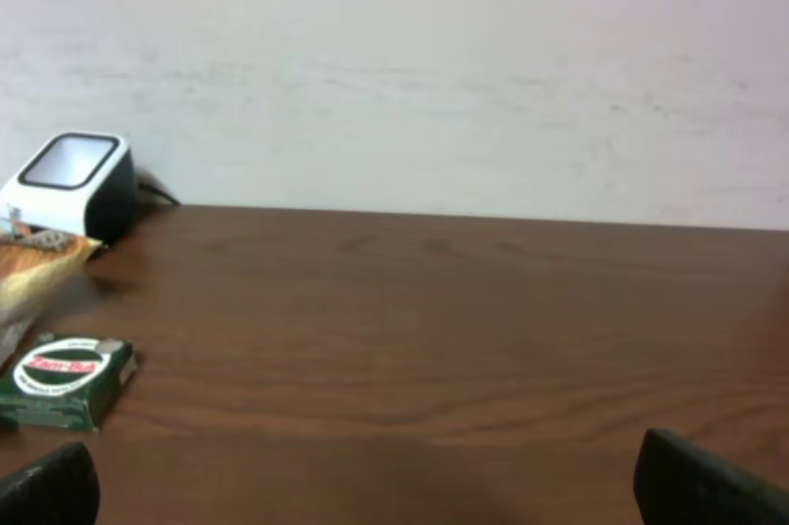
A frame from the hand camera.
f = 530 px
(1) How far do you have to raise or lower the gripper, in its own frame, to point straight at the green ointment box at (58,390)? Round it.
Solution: 4 inches down
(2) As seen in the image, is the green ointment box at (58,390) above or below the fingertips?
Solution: above
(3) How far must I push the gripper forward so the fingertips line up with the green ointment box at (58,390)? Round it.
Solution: approximately 7 inches
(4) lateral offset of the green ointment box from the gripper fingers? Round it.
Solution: 7 inches left
